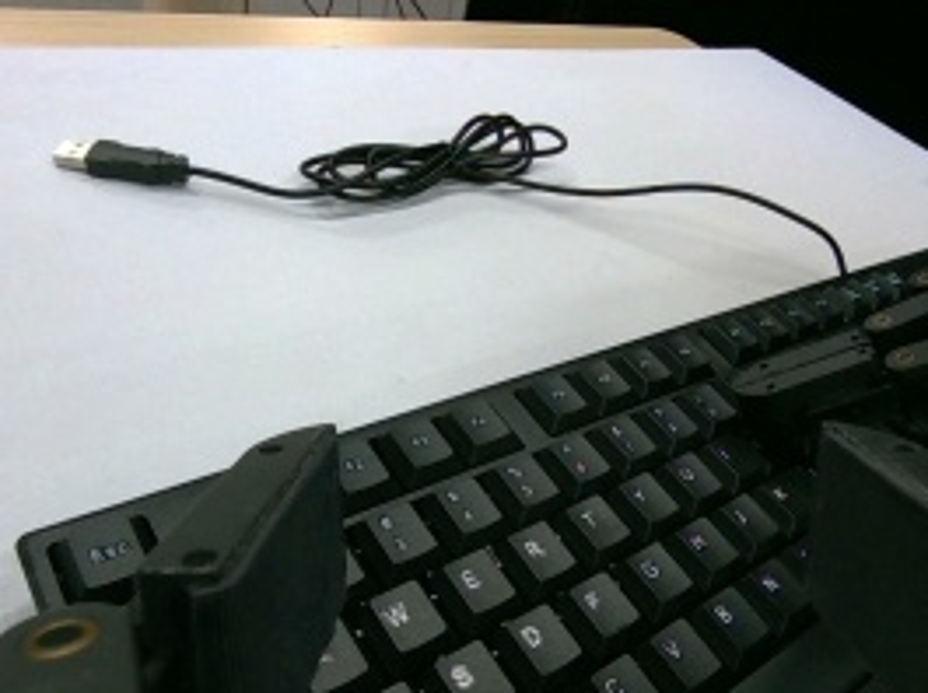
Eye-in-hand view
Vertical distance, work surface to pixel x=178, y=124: 0.0 cm
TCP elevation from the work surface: 8.6 cm
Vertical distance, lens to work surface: 16.4 cm
